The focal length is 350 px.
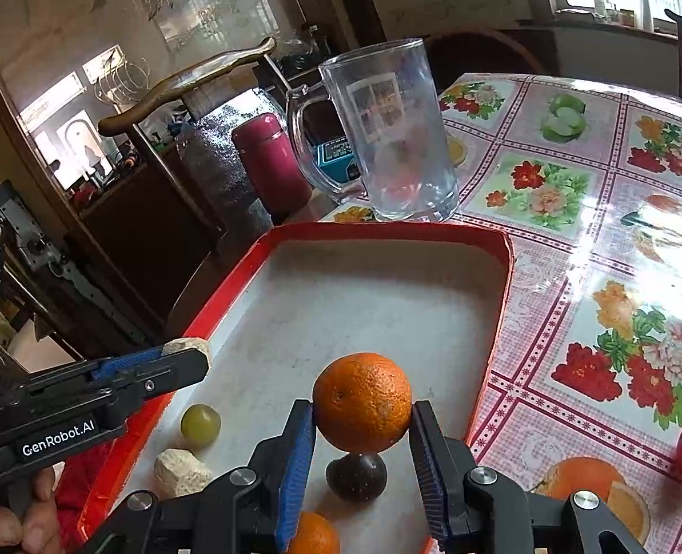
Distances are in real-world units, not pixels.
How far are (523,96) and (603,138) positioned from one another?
0.377 feet

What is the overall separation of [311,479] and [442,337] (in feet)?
0.363

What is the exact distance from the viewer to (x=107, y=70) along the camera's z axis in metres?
2.940

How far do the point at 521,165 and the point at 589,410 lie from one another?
247mm

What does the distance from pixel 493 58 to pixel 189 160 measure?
1.378 m

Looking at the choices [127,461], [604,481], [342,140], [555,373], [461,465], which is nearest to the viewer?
[461,465]

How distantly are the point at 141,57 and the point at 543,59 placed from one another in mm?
3478

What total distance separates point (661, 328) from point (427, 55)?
5.750 ft

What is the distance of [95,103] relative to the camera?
3.343 m

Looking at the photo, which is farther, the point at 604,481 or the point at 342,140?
the point at 342,140

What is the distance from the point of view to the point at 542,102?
32.2 cm

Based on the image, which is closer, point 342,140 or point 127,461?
point 127,461

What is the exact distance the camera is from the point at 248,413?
0.684 ft

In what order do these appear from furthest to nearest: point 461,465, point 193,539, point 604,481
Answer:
point 604,481 → point 461,465 → point 193,539

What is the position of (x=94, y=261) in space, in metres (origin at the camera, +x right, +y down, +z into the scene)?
(-0.797, -0.075, 0.935)

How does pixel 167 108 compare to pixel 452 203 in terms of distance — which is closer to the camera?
pixel 452 203

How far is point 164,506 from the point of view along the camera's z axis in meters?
0.065

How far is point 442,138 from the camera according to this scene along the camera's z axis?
25.4 cm

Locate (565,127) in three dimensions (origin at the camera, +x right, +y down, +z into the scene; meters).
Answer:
(0.231, -0.166, 0.293)

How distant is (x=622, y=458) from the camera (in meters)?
0.109

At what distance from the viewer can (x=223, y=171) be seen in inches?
25.47

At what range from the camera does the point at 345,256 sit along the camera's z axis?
0.917 feet

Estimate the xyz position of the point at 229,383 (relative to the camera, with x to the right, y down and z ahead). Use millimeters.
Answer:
(-80, 74, 233)
